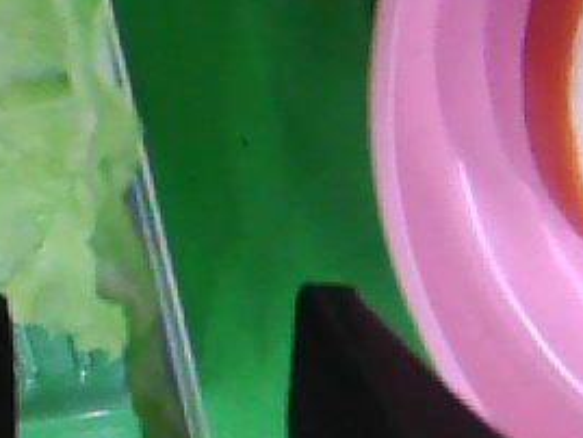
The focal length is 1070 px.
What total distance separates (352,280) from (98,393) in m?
0.055

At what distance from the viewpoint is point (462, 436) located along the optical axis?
9.2cm

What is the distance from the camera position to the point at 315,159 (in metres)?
0.195

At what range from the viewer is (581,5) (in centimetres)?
16.5

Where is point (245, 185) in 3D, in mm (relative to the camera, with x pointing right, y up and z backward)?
(-8, 6, -197)

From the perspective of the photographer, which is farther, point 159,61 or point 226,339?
point 226,339

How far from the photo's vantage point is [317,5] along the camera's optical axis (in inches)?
7.22

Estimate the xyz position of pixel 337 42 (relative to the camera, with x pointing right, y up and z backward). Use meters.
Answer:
(0.008, 0.031, -0.186)

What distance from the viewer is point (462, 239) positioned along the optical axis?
182 mm

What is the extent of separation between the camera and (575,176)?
176 millimetres

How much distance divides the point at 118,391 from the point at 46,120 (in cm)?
6.3

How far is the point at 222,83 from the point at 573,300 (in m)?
0.071

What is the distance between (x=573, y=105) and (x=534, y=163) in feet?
0.064

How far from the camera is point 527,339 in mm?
193

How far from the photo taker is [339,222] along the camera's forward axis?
200mm

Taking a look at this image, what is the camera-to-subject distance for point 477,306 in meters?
0.184

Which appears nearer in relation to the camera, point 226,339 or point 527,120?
point 527,120

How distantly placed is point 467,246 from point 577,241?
23 millimetres

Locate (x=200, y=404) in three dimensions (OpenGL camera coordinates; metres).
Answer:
(-0.018, -0.036, -0.214)
